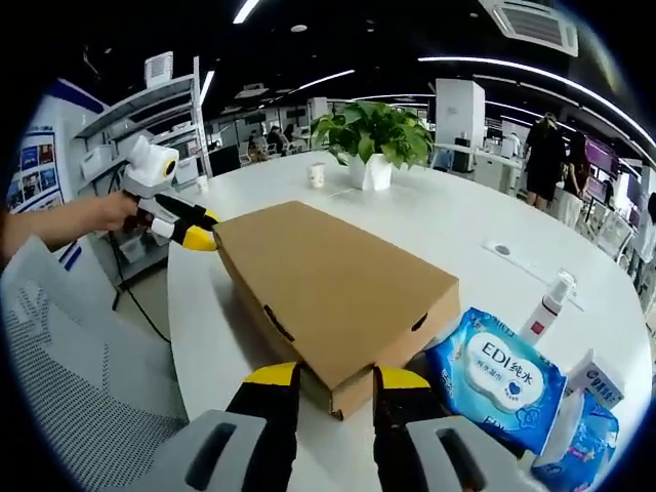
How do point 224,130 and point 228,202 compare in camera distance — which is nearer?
point 228,202

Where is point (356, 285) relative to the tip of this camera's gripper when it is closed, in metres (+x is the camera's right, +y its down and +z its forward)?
(0.004, -0.039, 0.035)

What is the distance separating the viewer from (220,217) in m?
0.588

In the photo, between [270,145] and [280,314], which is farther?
[270,145]

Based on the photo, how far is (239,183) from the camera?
36.89 inches

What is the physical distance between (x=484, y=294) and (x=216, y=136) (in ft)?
22.860

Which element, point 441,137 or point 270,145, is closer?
point 441,137

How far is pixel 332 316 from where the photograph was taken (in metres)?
0.137

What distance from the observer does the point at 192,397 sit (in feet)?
0.573

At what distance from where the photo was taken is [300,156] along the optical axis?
1.522 metres

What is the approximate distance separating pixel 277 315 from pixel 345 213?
1.416 feet

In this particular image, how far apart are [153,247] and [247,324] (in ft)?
8.198

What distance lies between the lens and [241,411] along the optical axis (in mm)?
60

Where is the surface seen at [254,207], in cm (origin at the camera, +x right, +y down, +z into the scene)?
(-25.4, -17.7, 62.8)

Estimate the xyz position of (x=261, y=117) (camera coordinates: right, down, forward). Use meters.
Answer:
(-2.223, -4.405, 5.137)

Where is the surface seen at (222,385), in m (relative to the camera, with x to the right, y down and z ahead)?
(-0.128, 0.138, 0.193)

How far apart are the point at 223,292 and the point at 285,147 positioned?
18.099 feet

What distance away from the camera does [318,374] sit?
0.340 ft

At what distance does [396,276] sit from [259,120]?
22.956 ft

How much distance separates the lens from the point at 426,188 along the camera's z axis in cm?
70.9

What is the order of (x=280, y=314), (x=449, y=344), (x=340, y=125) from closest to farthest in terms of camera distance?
(x=280, y=314), (x=449, y=344), (x=340, y=125)

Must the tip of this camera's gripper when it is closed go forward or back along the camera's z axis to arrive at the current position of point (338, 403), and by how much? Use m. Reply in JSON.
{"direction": "back", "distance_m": 0.019}

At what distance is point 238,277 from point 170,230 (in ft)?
0.425

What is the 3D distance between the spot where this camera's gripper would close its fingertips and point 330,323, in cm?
2.4

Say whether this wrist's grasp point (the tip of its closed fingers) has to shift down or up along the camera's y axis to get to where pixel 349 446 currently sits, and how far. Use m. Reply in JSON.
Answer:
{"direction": "down", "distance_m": 0.109}

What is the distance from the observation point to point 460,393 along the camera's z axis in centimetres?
14.9

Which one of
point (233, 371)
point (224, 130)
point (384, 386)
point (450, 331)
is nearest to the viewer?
point (384, 386)
